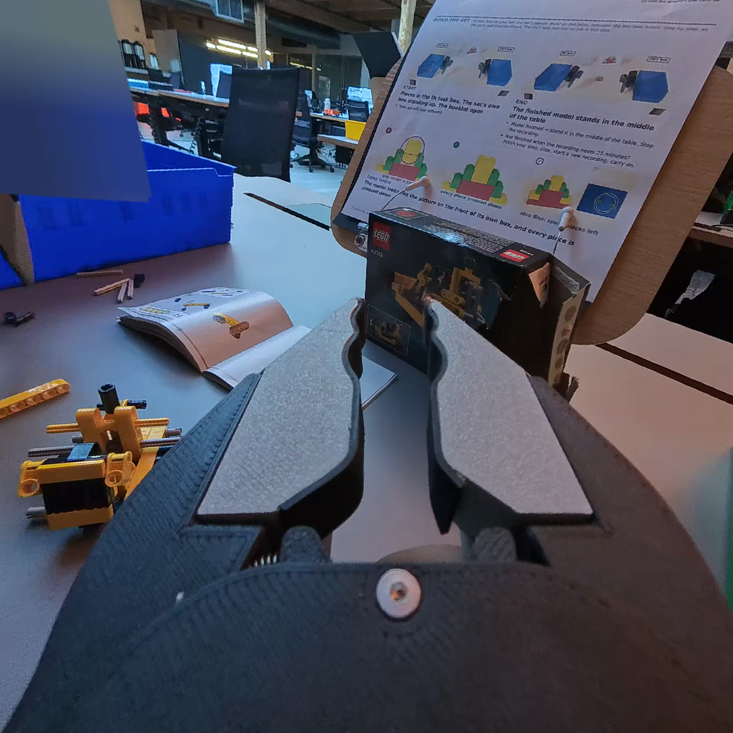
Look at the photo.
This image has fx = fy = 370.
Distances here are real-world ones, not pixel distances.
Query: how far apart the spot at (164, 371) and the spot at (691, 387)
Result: 0.483 meters.
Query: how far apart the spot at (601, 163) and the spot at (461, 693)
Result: 0.367 meters.
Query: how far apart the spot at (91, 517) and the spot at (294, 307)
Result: 0.261 meters.
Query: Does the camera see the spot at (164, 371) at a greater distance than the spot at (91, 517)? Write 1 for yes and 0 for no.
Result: 1
